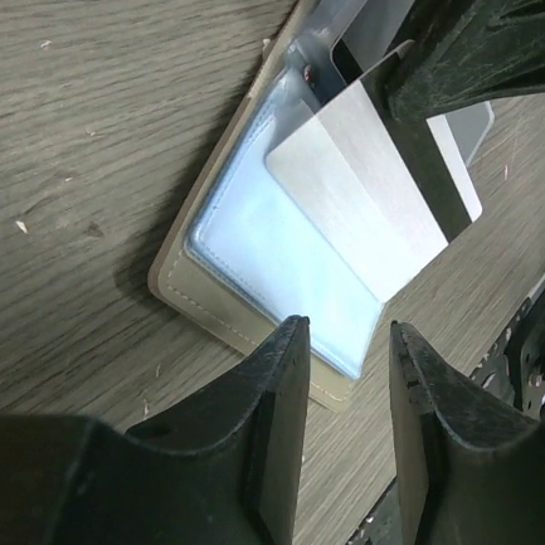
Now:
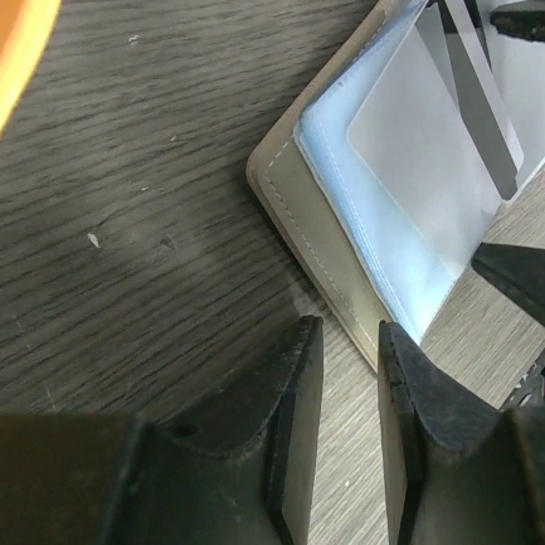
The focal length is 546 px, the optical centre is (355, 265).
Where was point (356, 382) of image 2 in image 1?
hidden
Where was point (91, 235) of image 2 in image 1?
[19, 223]
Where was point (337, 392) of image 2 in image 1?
hidden
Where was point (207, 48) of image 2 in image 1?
[119, 50]
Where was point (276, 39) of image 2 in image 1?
[187, 40]
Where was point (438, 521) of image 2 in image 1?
on the gripper
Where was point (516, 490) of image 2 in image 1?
on the gripper
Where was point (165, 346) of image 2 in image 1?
[101, 325]
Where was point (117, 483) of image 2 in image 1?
on the gripper
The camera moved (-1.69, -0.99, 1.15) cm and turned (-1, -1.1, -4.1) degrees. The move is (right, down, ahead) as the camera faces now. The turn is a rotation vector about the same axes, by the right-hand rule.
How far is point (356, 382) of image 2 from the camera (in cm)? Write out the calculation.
Match in image 1: hidden, so can't triangulate
Depth ~ 17.6 cm
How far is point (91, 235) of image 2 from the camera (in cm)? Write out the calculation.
Match in image 1: (19, 223)
Lens distortion: small
With the camera's turn undone = (19, 223) rotated by (1, 1.1, 4.1) degrees = (37, 191)
Shift in x = 37 - 91 = -54 px
Pixels from centre = 37 - 355 = -318 px
Depth = (focal length * move right - pixels from centre * move ahead) / shift = (546 * (-1.69) - (-318) * 1.15) / (-54) = (-922.74 - (-365.7)) / (-54) = -557.04 / (-54) = 10.3 cm
